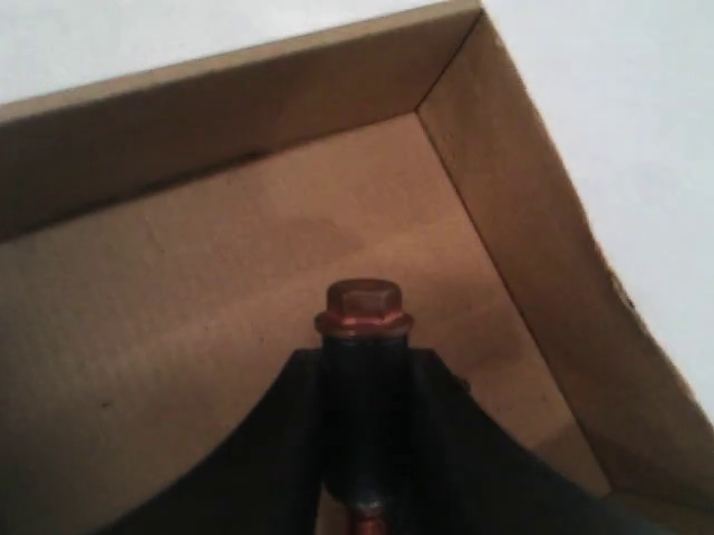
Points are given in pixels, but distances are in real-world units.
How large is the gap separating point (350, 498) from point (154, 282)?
71 millimetres

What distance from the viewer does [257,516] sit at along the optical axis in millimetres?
62

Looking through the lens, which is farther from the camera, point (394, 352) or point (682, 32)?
point (682, 32)

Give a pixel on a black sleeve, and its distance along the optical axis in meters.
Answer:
[363,412], 0.103 meters

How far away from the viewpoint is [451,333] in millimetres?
159

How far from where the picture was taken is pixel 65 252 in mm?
135

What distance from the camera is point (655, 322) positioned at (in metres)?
0.184

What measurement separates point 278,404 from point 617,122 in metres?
0.169

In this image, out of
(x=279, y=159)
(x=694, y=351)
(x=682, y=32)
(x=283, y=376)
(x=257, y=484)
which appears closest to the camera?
(x=257, y=484)

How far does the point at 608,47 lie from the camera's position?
21.0 cm

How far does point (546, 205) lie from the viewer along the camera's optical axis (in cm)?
13.8

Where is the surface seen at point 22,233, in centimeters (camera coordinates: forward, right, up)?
(13.3, -8.0, 0.2)

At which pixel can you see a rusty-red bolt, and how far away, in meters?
(364,308), 0.104 meters

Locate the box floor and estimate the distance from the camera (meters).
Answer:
(201,312), 0.140 meters

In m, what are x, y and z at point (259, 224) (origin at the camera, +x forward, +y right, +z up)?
(0.151, -0.027, 0.005)

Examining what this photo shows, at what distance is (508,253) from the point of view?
6.25 inches

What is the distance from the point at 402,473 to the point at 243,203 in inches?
3.20

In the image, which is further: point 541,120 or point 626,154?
point 626,154

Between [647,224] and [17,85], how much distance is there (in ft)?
0.647

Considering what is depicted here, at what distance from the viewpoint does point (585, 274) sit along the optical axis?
13.5 cm
